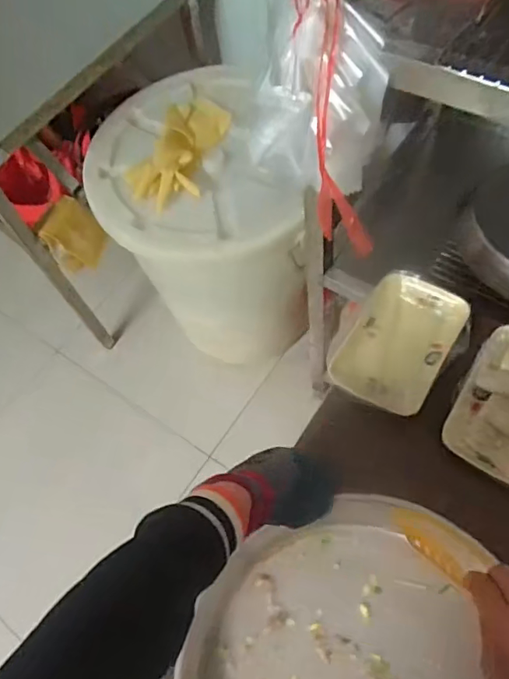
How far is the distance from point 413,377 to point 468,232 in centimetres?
37.0

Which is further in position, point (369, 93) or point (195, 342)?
point (195, 342)

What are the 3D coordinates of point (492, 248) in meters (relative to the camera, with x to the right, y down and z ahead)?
(0.397, -0.151, 0.857)

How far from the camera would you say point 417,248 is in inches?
36.05

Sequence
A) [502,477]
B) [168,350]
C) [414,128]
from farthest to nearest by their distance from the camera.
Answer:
1. [168,350]
2. [414,128]
3. [502,477]

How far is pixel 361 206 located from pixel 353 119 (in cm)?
46.7

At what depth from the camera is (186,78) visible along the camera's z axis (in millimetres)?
1141

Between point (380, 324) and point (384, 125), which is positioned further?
point (384, 125)

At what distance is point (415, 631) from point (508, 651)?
16.3 centimetres

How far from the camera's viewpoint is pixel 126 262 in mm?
1532

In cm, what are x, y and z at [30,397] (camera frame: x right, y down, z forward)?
(-68.5, 17.8, 157.3)

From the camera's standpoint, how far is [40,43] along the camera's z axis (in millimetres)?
1276

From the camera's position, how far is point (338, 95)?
515mm

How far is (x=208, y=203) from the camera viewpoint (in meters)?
1.000

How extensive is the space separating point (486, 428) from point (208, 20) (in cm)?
116.5

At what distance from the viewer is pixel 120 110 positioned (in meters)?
1.125

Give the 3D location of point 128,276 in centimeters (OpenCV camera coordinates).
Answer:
(-38.1, -19.0, 155.7)

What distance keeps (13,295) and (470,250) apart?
176.7 cm

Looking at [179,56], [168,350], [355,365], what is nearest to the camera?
[355,365]

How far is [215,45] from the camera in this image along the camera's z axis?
129.5 centimetres

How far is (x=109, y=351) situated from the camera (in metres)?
1.509

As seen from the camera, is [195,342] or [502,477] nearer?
[502,477]

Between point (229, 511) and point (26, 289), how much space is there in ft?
6.291
